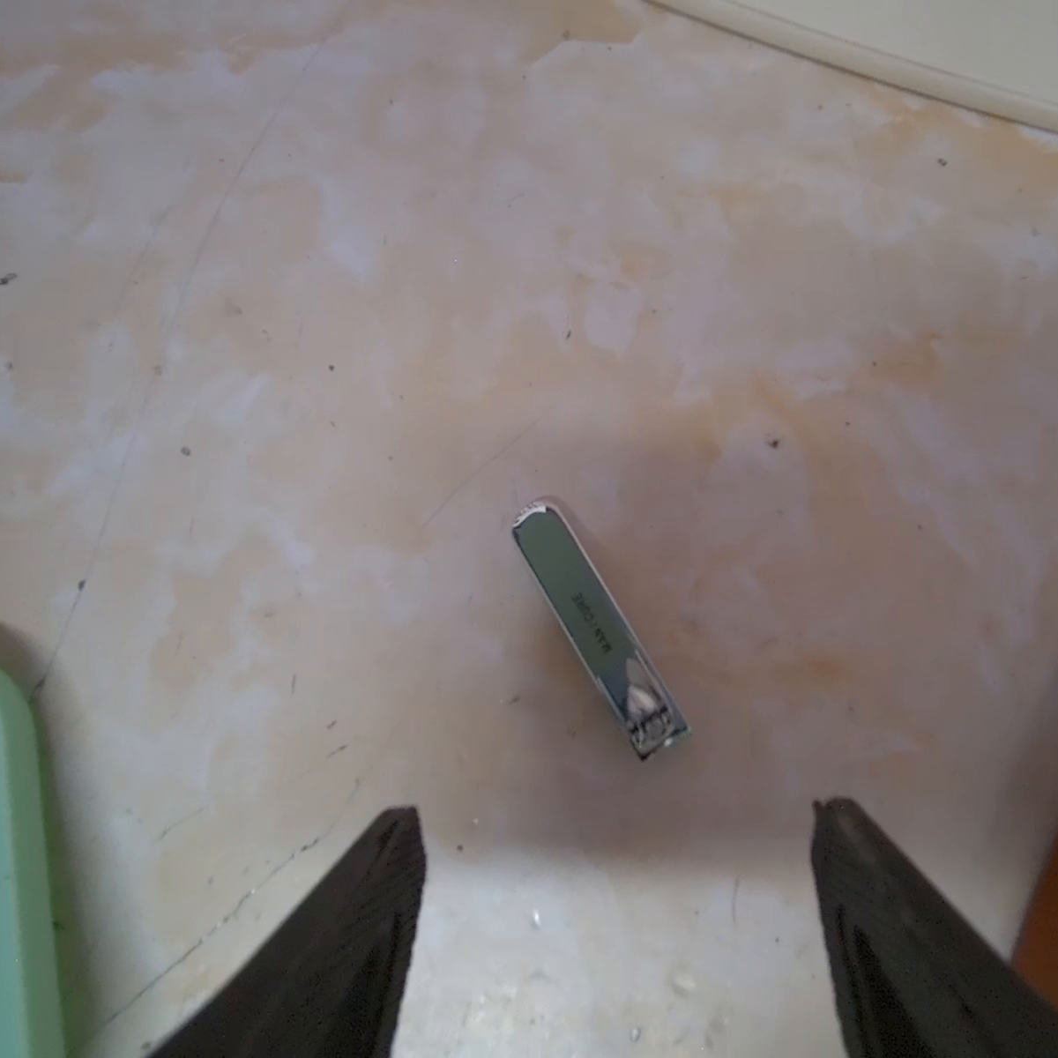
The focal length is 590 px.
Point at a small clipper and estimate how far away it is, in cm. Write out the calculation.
Position in the image: (544, 531)
Opposite edges: (531, 505), (663, 746)
Apparent size = √((663 − 531)² + (746 − 505)²) = 275 px
Actual size ≈ 6.0 cm
Distance = focal length × actual size / apparent size = 590 × 6.0 / 275 = 12.9 cm
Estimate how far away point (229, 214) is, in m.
0.15
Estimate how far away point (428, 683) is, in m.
0.14
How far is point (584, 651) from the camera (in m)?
0.14
